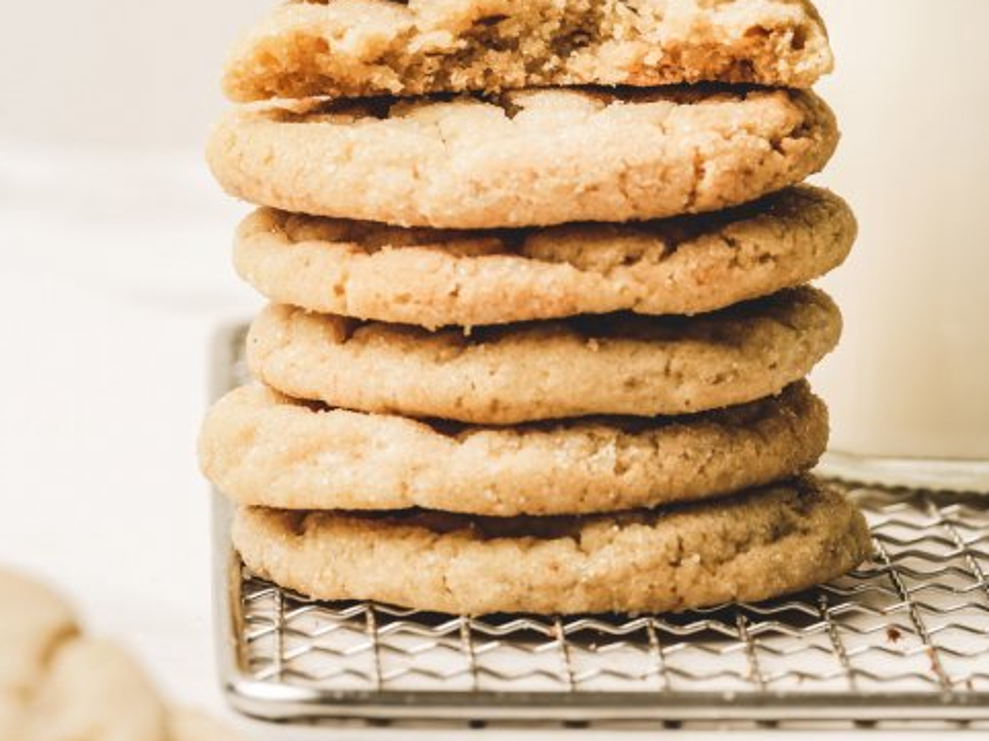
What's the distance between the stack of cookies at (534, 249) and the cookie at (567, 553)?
3.6 cm.
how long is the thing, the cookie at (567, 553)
7.4 cm.
